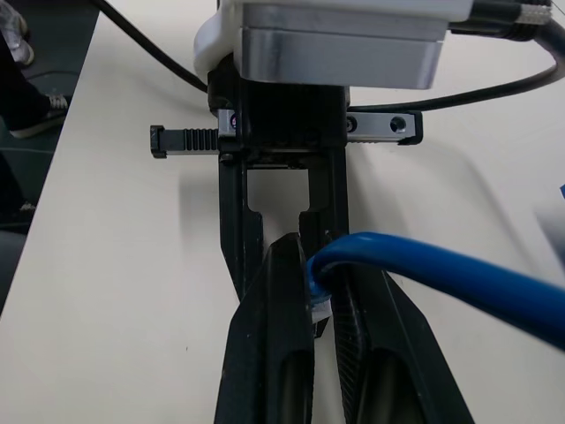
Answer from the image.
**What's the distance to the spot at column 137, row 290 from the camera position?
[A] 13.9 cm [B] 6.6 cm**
[A] 13.9 cm

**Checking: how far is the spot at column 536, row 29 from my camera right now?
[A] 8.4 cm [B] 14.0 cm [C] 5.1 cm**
[A] 8.4 cm

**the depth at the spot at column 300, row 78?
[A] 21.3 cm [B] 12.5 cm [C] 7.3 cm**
[C] 7.3 cm

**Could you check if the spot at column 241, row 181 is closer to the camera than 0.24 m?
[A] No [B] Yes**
[B] Yes

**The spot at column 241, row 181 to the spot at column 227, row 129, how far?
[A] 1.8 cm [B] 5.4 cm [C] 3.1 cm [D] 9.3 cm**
[A] 1.8 cm

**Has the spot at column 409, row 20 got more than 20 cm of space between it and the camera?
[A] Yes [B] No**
[B] No

